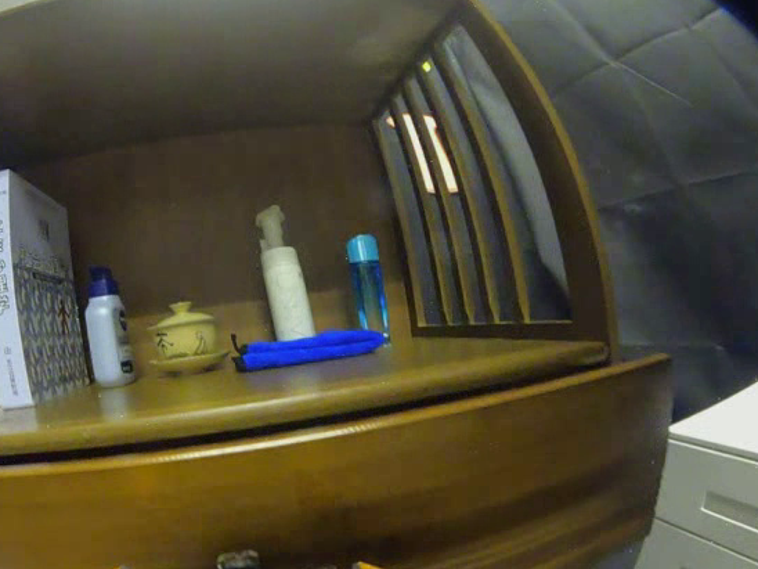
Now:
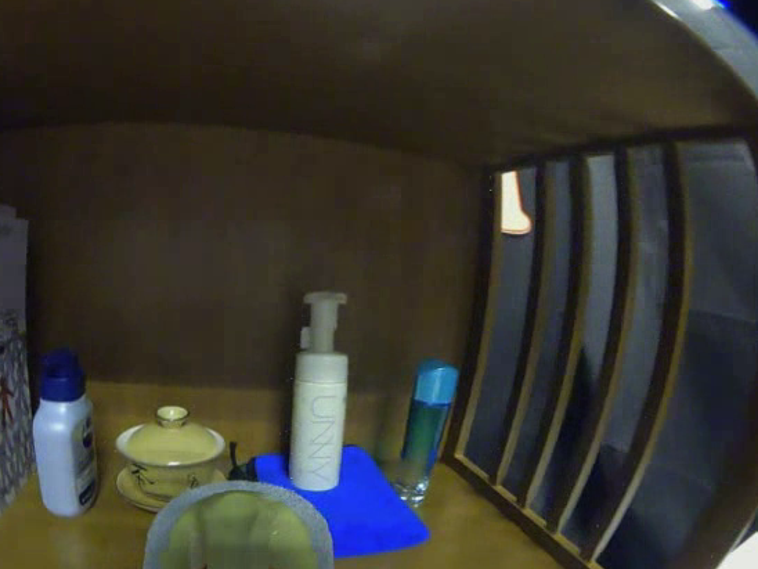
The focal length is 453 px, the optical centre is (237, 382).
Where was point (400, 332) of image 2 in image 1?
[340, 245]
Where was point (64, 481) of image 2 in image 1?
[109, 350]
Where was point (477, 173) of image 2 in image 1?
[362, 127]
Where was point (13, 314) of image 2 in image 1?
[64, 263]
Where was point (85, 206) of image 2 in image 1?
[102, 202]
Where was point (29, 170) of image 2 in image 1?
[59, 187]
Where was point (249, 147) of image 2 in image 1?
[200, 147]
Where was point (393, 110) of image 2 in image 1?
[274, 97]
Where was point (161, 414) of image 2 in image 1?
[173, 308]
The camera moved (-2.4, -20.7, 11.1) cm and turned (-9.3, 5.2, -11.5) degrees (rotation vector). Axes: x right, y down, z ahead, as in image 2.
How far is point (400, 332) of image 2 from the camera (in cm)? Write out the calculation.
Match in image 1: (340, 245)
Lens distortion: too large to triangulate
Depth by eye ≈ 40.6 cm
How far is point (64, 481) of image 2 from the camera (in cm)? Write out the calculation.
Match in image 1: (109, 350)
Lens distortion: too large to triangulate
Depth by eye ≈ 29.0 cm
